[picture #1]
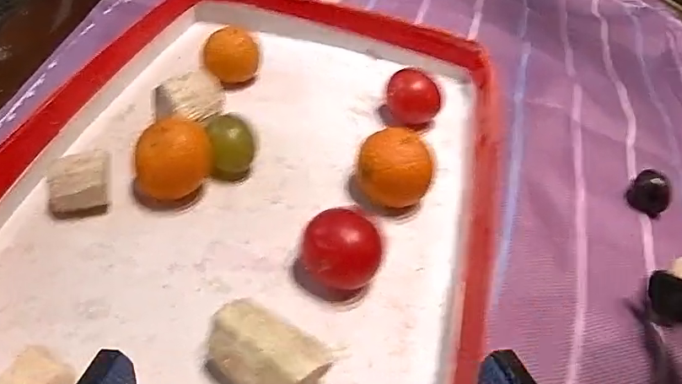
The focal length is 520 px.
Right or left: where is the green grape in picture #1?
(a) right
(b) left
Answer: (b)
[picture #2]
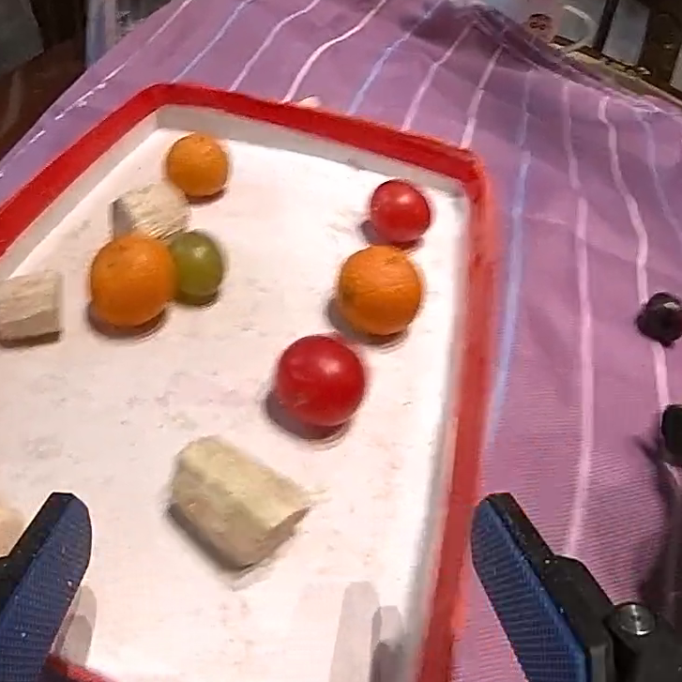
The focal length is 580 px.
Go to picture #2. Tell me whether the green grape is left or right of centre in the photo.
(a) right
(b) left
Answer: (b)
